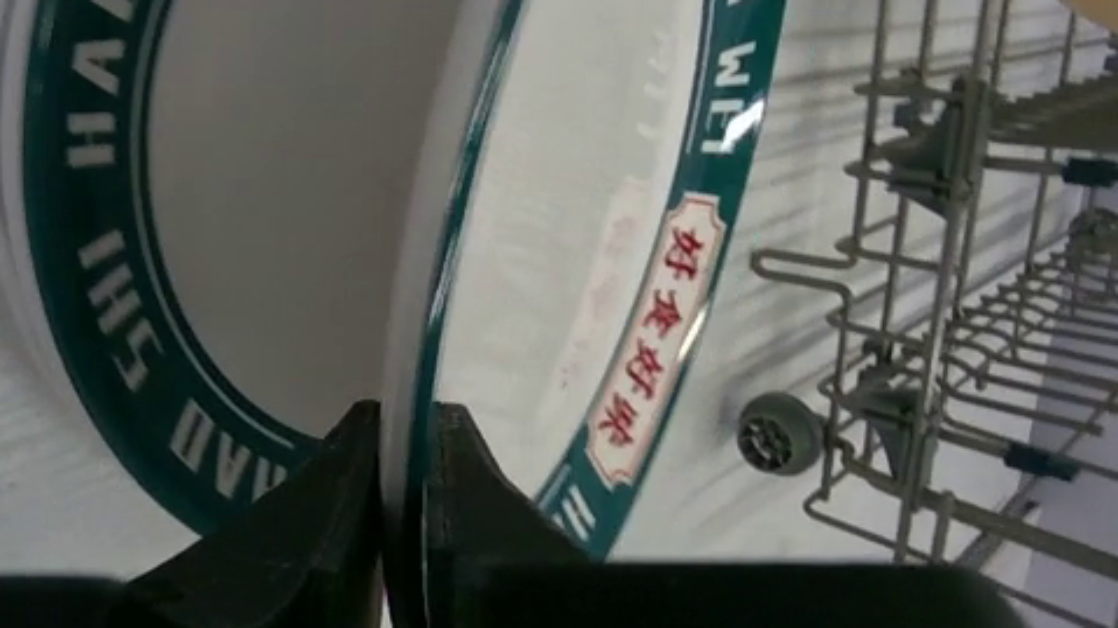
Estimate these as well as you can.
<question>relative to the small wheel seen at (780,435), is the lettered plate seen at (610,64) left or right in the picture?</question>
<answer>Left</answer>
<question>To reach the small wheel, which is stationary, would the lettered plate seen at (610,64) move closer to the camera or farther from the camera?</question>
<answer>Farther</answer>
<question>Does the small wheel span more than 2.9 in in width? Reply YES or NO.</question>
<answer>NO</answer>
<question>with the small wheel as reference, is the lettered plate seen at (610,64) up or down in the image</question>
<answer>Up</answer>
